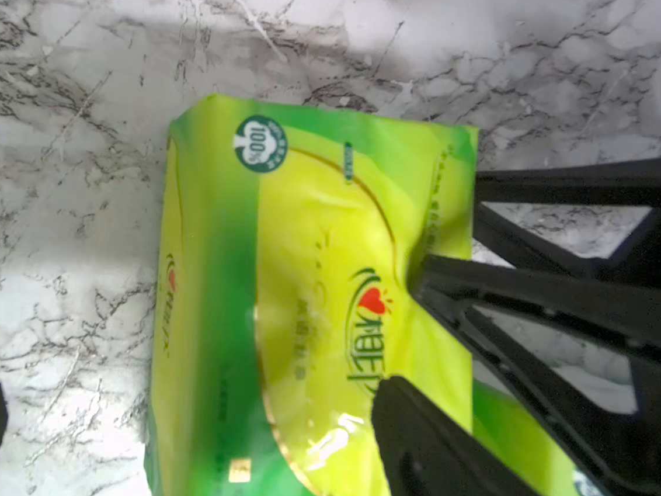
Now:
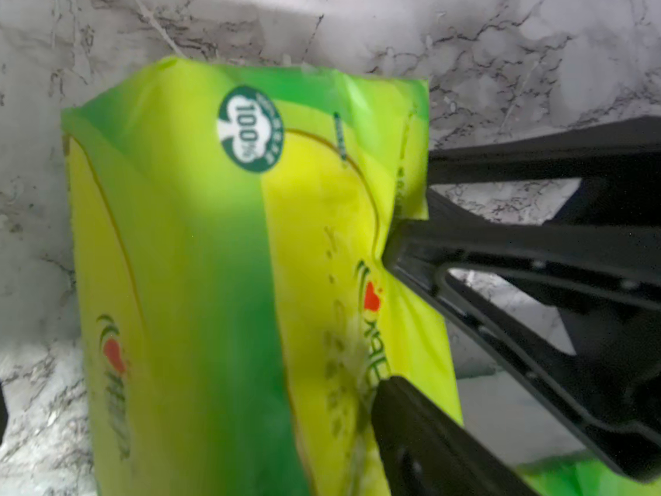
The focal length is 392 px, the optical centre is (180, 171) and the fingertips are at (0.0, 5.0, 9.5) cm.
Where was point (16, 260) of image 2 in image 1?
[144, 202]
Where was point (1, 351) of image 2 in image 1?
[129, 270]
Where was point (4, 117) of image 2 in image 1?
[143, 94]
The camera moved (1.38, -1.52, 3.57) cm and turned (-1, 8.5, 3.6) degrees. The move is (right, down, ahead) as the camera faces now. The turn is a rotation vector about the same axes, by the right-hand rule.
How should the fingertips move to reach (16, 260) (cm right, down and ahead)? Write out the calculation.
Match in image 1: (144, 202)
Lens distortion: small
With the camera's turn undone = (144, 202) rotated by (1, -8.5, -3.6) degrees = (86, 200)
Disparity in x = 86 - 16 = 70 px
Pixels from centre = 86 - 180 = -94 px
Depth = (focal length * move right - pixels from centre * move ahead) / disparity = (392 * 1.38 - (-94) * 3.57) / 70 = (540.96 - (-335.58)) / 70 = 876.54 / 70 = 12.5 cm
Right of the camera ≈ -5.3 cm
Down from the camera ≈ 2.7 cm
Offset = (right, down, depth) - fingertips = (-5.3, 2.7, 12.5) - (0.0, 5.0, 9.5) = (-5.3, -2.3, 3.0) cm
Between the fingers? no
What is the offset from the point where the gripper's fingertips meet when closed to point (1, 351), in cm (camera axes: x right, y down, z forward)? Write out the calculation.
Match in image 1: (129, 270)
Lens distortion: small
With the camera's turn undone = (129, 270) rotated by (1, -8.5, -3.6) degrees = (75, 271)
Disparity in y = 271 - 351 = -80 px
Pixels from centre = 271 - 171 = 100 px
Depth = (focal length * move down - pixels from centre * move ahead) / disparity = (392 * (-1.52) - 100 * 3.57) / (-80) = (-595.84 - 357) / (-80) = -952.84 / (-80) = 11.9 cm
Right of the camera ≈ -5.5 cm
Down from the camera ≈ 5.1 cm
Offset = (right, down, depth) - fingertips = (-5.5, 5.1, 11.9) - (0.0, 5.0, 9.5) = (-5.5, 0.1, 2.4) cm
Between the fingers? no
